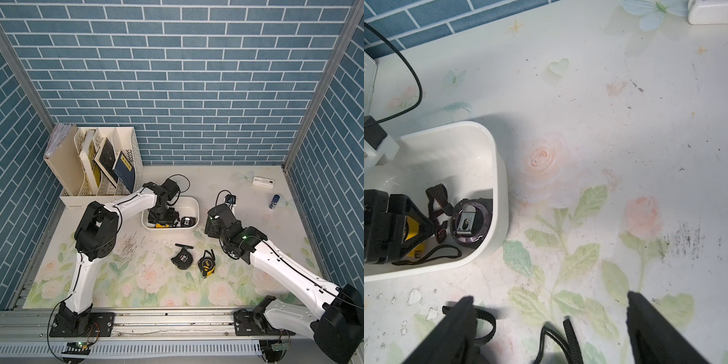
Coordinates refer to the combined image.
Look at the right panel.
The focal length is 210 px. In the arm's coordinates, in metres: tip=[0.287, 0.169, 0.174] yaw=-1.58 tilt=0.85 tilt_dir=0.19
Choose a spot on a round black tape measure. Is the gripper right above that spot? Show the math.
Round black tape measure: pixel (471, 223)
Spot straight below the gripper: (578, 282)
Offset right in the picture ≈ -0.122 m
Offset up in the picture ≈ 0.061 m
Picture right, in the arm's axes = (cos(yaw), sin(yaw)) = (cos(-1.58), sin(-1.58)) = (-0.009, -1.000)
Picture up, in the arm's axes = (-sin(yaw), cos(yaw)) = (1.000, -0.009)
Move = offset right × picture right + offset up × picture up = -0.122 × (-0.009, -1.000) + 0.061 × (1.000, -0.009) = (0.062, 0.121) m
New position = tip + move = (0.287, 0.169) + (0.062, 0.121) = (0.349, 0.290) m
Distance to move = √(0.062² + 0.121²) = 0.136 m
Lined up (within 0.02 m)? 0.136 ≥ 0.02, so no
